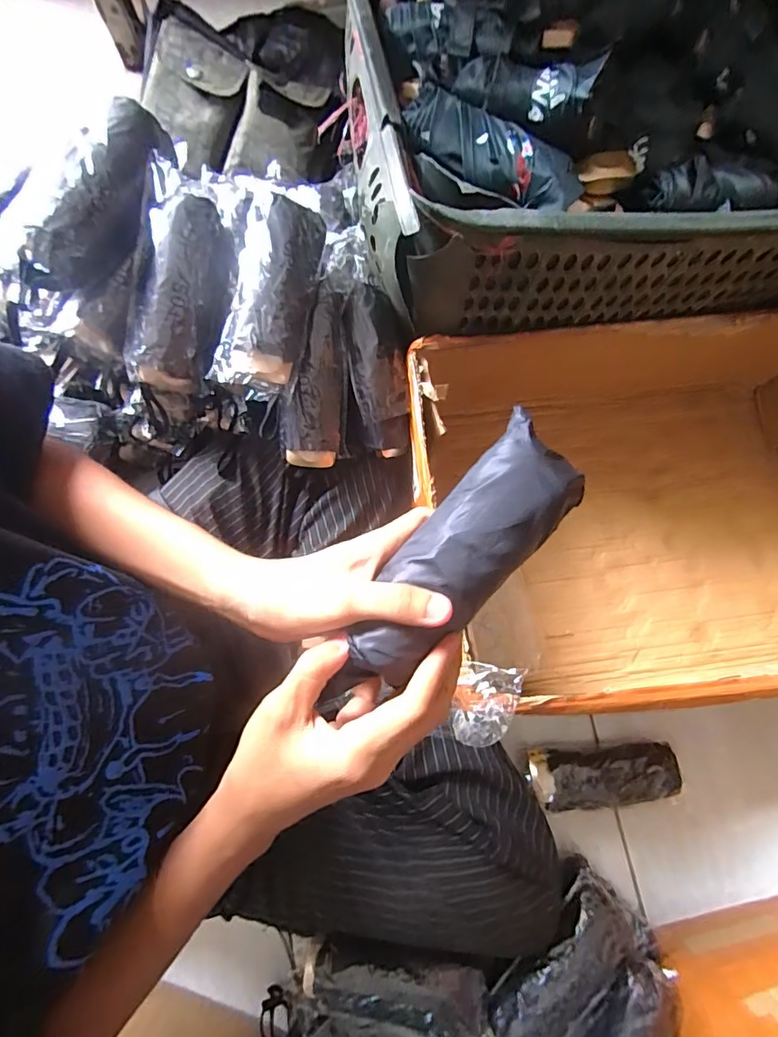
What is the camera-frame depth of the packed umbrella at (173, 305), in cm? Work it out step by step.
Edges: (204, 198), (163, 392)
Physical size parallel to the image plane ≈ 18.4 cm
Size in pixels = √((204 − 163)² + (392 − 198)²) = 198 px
Focal length ≈ 480 px
Depth = focal length × physical size / size in pixels = 480 × 18.4 / 198 = 44.6 cm
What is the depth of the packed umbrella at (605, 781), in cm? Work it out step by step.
Edges: (530, 782), (681, 772)
Physical size parallel to the image plane ≈ 17.5 cm
Size in pixels = √((681 − 530)² + (782 − 772)²) = 151 px
Depth = focal length × physical size / size in pixels = 480 × 17.5 / 151 = 55.6 cm
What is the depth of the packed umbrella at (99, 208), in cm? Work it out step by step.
Edges: (144, 107), (54, 291)
Physical size parallel to the image plane ≈ 17.7 cm
Size in pixels = √((144 − 54)² + (291 − 107)²) = 205 px
Depth = focal length × physical size / size in pixels = 480 × 17.7 / 205 = 41.4 cm
